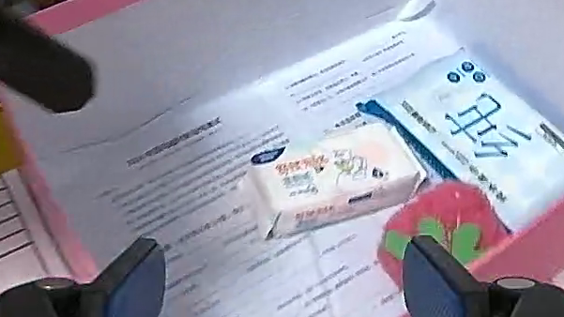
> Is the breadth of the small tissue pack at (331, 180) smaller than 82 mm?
yes
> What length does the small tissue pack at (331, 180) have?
approx. 87 mm
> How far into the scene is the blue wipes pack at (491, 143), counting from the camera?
approx. 386 mm
